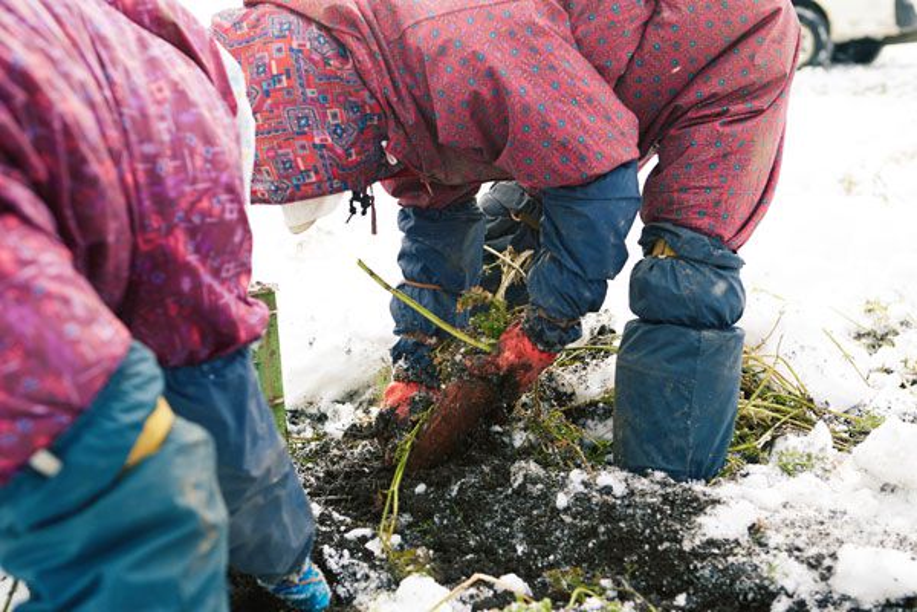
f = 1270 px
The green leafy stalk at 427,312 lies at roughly 2.02 metres from the camera.
